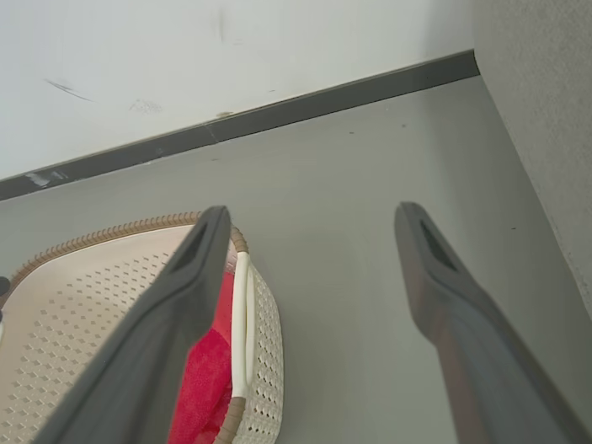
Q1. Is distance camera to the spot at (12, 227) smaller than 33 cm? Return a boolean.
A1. False

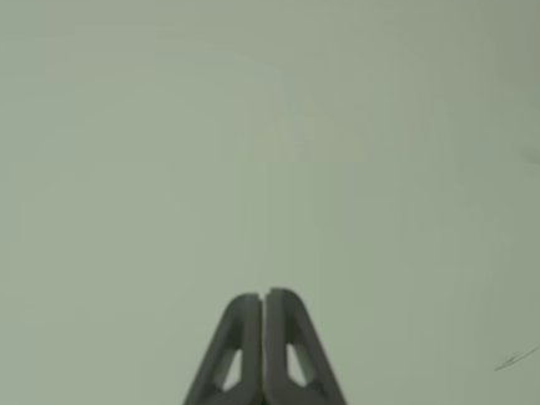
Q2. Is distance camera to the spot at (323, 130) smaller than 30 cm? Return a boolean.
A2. False

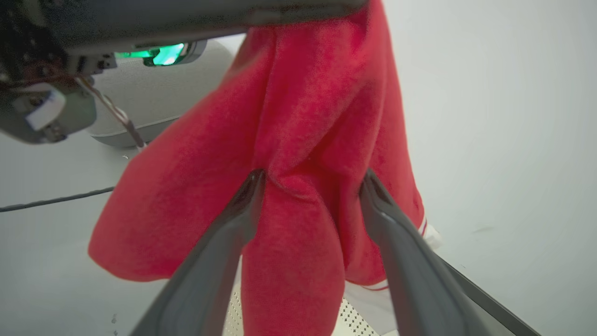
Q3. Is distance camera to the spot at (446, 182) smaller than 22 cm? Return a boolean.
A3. False

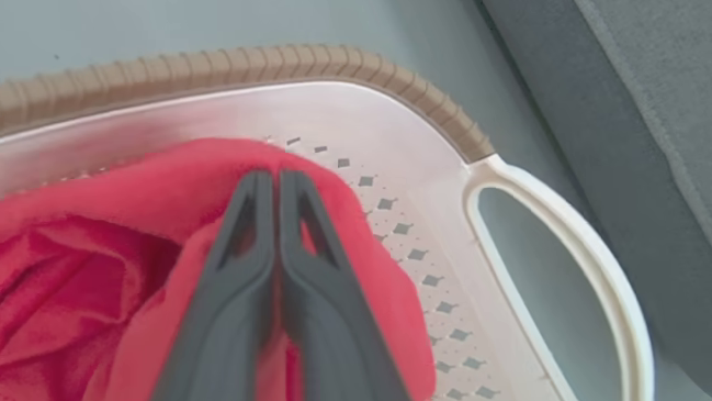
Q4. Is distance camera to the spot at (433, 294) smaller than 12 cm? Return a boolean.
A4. False

